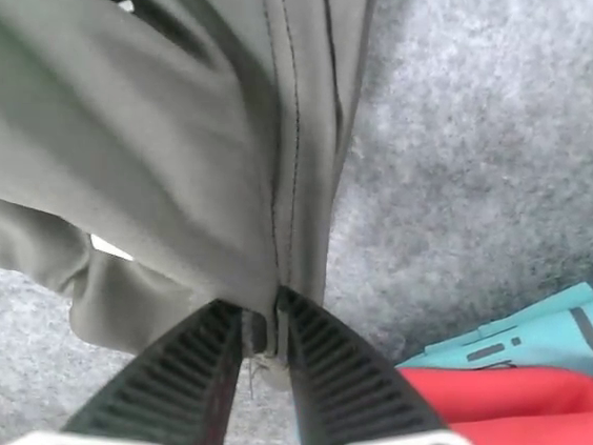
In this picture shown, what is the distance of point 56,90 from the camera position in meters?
0.140

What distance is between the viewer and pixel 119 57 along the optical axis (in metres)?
0.136

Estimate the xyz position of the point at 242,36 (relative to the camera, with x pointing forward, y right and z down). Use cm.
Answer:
(13.6, -1.5, -5.3)

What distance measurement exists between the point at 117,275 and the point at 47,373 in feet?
0.269

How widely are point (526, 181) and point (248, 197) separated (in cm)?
9.2

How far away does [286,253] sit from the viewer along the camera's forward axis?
0.154m

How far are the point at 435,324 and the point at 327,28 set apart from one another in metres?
0.119

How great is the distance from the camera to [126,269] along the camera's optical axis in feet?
0.570

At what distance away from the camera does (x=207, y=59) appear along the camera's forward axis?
138 millimetres

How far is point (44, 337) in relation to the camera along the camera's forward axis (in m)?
0.208

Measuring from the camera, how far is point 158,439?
79 millimetres

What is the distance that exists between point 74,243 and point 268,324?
0.086m

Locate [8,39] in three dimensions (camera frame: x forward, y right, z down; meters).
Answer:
(0.137, -0.083, -0.053)

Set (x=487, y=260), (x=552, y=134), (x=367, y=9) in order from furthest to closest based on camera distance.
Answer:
(x=487, y=260) → (x=552, y=134) → (x=367, y=9)

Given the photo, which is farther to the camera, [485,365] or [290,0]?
[485,365]

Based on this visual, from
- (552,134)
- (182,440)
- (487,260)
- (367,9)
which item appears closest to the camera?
(182,440)

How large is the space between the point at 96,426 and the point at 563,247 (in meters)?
0.157

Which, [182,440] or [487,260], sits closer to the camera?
[182,440]

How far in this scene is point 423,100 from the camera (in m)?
0.149

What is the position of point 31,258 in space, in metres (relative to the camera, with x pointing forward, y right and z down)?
(0.171, -0.094, 0.013)

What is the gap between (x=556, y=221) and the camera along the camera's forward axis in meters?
0.163

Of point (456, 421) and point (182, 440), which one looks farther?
point (456, 421)

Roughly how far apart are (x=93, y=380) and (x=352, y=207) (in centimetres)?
14.5
